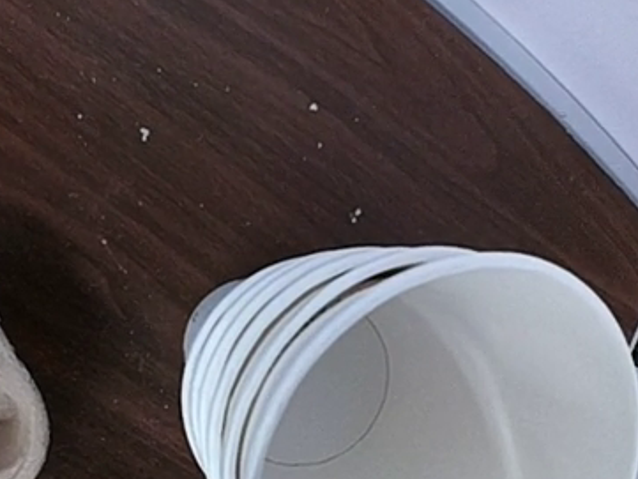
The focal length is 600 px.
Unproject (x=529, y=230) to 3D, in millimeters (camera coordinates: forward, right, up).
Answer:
(344, 126, 5)

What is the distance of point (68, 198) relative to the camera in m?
0.259

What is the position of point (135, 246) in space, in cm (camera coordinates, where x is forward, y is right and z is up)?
(26.9, -8.5, -0.4)

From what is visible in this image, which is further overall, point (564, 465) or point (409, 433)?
point (409, 433)

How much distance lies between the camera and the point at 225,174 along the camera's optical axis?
0.285 metres

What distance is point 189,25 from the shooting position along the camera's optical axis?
0.280 metres

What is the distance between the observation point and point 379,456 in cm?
17.3

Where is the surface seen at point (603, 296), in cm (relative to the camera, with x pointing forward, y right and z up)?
(36.8, 18.9, -3.8)

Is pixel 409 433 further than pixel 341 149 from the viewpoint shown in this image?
No

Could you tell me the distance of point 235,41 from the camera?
0.288m

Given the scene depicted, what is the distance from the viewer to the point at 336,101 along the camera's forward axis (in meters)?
0.305

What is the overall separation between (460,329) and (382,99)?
0.191 meters

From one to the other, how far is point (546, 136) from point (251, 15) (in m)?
0.192

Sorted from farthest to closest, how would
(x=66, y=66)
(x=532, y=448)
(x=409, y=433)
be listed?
(x=66, y=66)
(x=409, y=433)
(x=532, y=448)

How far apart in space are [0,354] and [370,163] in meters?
0.200

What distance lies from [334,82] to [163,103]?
0.294 feet

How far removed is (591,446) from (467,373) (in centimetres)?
4.1

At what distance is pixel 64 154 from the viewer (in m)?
0.259

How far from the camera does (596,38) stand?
1.051 feet

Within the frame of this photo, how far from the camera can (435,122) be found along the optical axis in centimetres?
32.4

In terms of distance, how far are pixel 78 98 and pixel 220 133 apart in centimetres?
7.1

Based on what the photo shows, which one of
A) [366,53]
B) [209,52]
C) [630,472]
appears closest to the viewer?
[630,472]
